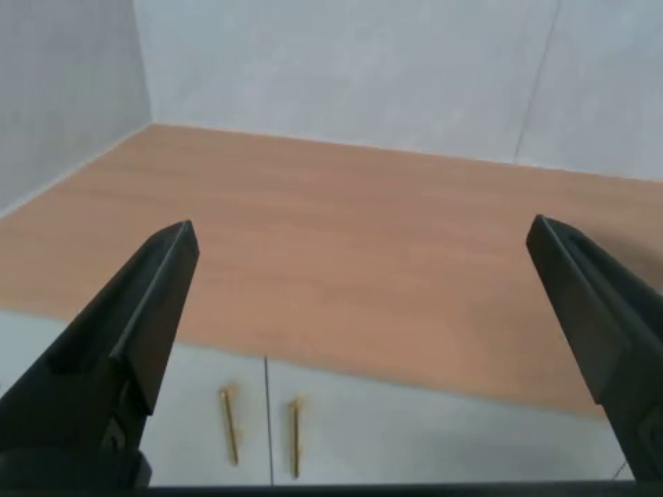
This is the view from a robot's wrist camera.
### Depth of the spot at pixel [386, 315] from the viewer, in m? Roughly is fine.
0.51 m

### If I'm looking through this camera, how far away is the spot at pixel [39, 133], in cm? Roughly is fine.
69 cm

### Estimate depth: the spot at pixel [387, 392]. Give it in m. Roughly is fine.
0.46 m

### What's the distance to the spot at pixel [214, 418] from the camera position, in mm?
564 mm

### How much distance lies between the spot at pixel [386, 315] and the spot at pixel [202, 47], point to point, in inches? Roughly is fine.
27 in

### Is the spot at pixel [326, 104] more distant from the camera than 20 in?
yes

